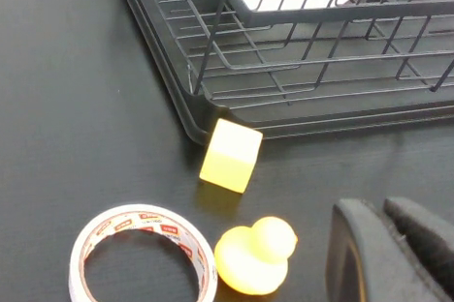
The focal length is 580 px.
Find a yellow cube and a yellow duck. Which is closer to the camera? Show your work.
Yellow cube: at (232, 156), depth ≈ 44.0 cm
Yellow duck: at (254, 256), depth ≈ 38.6 cm
Compare the depths: 38.6 < 44.0
Closer: yellow duck
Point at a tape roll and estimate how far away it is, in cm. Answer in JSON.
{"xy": [142, 261], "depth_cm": 40.1}
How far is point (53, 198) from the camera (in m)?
0.43
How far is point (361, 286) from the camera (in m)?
0.08
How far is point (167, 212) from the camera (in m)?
0.41
